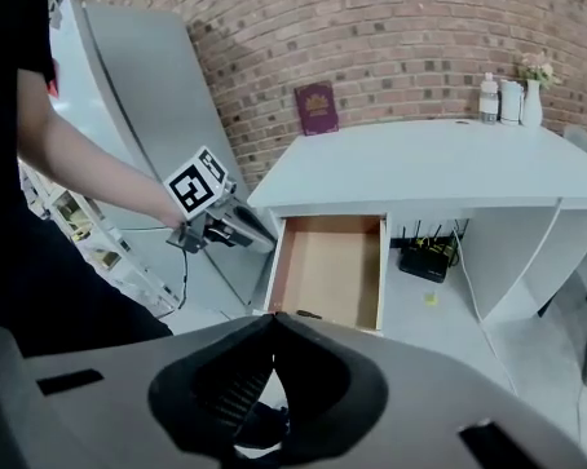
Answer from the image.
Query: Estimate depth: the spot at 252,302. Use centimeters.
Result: 111.6 cm.
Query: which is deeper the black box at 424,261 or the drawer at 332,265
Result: The black box, it's more distant.
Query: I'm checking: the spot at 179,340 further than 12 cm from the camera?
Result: No
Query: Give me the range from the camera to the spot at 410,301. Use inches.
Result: Close to 36.0 in.
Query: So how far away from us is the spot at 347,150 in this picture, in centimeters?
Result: Looks like 61.2 cm.
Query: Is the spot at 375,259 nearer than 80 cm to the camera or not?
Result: Yes
